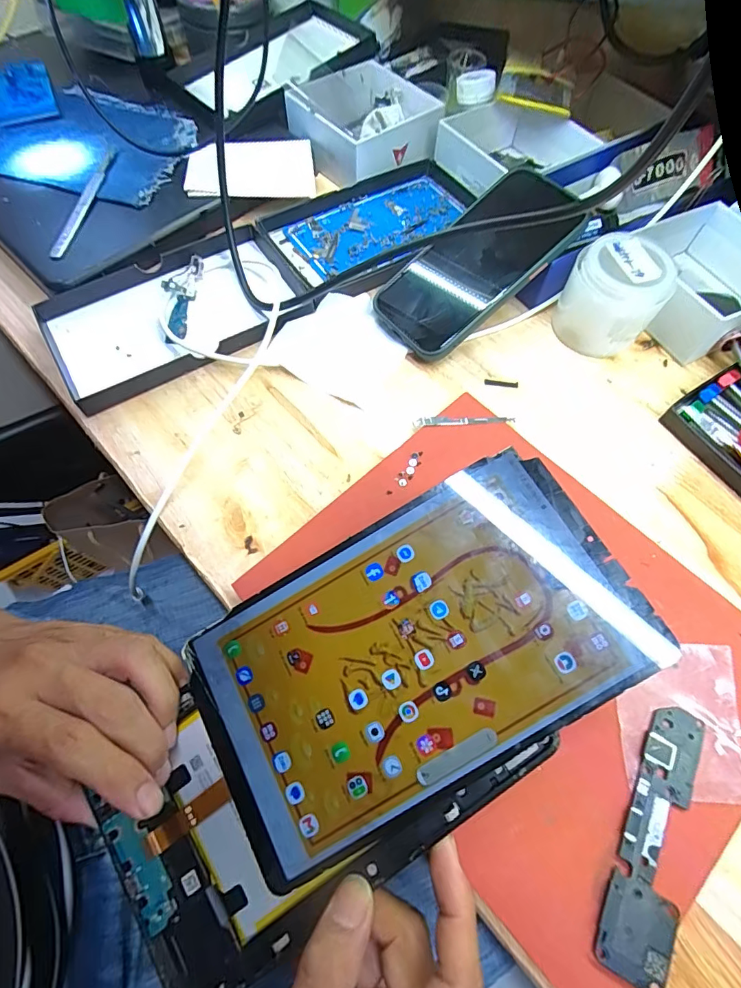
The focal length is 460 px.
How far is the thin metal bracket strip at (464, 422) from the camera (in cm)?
30.1
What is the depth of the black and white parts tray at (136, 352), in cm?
33.9
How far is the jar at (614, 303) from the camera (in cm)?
31.9
